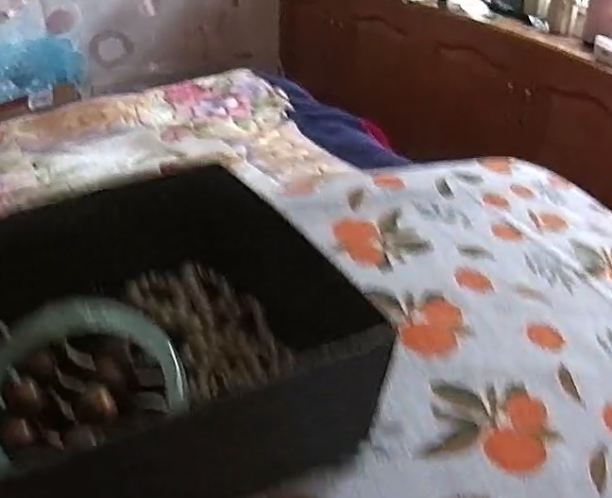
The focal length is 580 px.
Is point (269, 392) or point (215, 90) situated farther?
point (215, 90)

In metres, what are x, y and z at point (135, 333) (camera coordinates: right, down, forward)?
(-0.056, 0.027, 0.184)

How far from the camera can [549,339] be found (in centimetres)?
26.3

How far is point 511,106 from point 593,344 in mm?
1314

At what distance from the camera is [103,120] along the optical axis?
3.996 feet

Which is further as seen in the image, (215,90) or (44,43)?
(44,43)

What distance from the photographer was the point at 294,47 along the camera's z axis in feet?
7.146

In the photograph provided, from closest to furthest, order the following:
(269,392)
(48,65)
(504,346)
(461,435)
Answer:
(269,392)
(461,435)
(504,346)
(48,65)

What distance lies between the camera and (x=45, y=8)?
5.653ft

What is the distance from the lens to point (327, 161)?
1116 millimetres

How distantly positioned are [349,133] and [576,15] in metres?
0.855

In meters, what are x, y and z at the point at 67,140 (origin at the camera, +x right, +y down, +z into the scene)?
(-0.490, -0.250, 1.153)

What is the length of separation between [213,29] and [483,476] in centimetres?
209.5

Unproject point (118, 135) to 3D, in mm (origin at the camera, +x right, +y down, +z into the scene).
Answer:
(-386, -255, 1184)

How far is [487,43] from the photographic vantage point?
1.444 metres

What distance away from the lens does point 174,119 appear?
4.154 ft

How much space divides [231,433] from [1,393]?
8.5 centimetres

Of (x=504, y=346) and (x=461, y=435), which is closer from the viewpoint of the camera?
(x=461, y=435)

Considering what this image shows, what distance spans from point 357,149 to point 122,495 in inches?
42.78

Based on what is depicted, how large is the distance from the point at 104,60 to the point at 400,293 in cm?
190.3

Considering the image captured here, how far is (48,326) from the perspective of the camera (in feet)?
0.603

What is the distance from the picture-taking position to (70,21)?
1784mm

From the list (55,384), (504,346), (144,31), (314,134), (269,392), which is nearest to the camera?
(269,392)
